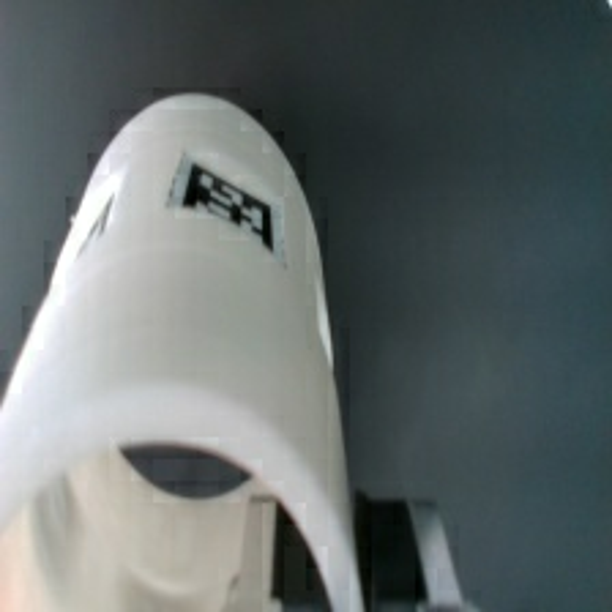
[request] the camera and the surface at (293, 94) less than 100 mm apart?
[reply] no
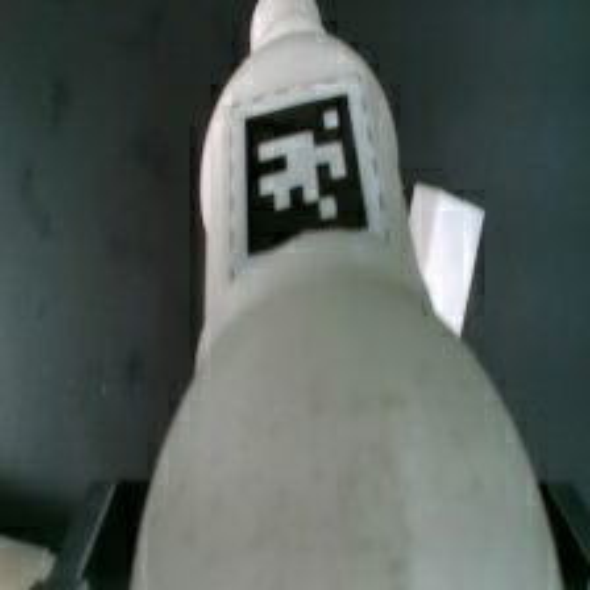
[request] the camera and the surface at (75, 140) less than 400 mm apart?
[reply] yes
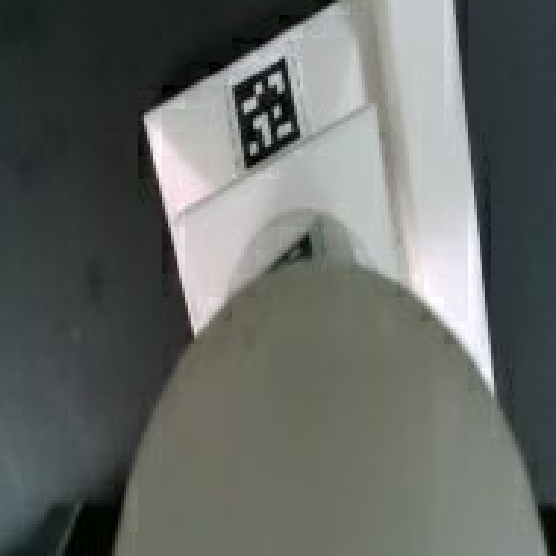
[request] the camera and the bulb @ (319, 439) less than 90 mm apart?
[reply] yes
